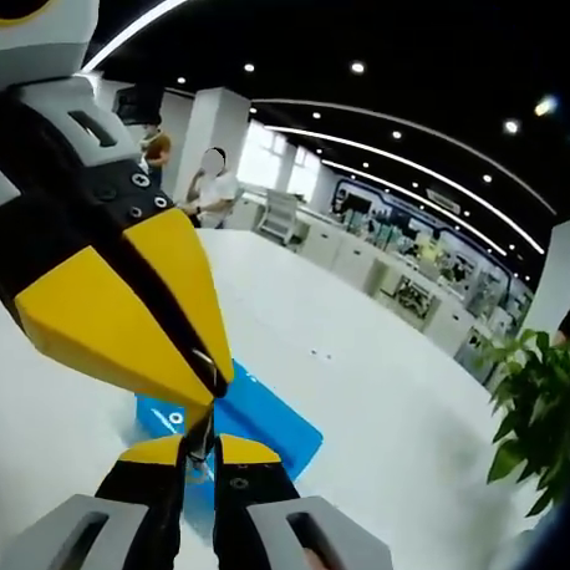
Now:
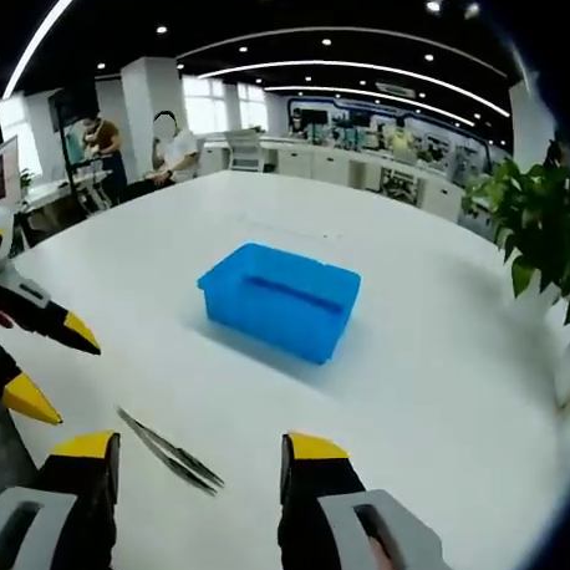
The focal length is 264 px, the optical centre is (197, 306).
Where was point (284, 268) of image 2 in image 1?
[248, 393]
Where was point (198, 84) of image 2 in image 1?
[263, 133]
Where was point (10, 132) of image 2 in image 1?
hidden
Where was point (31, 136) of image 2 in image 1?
hidden
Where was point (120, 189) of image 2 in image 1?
hidden
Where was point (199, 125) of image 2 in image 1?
[248, 173]
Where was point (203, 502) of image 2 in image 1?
out of view
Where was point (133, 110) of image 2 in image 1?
[193, 134]
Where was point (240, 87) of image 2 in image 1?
[300, 151]
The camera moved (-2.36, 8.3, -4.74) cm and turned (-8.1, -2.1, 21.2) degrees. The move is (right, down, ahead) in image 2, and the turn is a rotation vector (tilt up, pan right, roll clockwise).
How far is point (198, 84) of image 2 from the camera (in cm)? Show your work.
Same point in image 1: (263, 133)
Lens distortion: too large to triangulate
Depth by eye ≈ 370.6 cm
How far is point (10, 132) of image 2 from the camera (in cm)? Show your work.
Same point in image 1: hidden, so can't triangulate
Depth by eye ≈ 260.7 cm
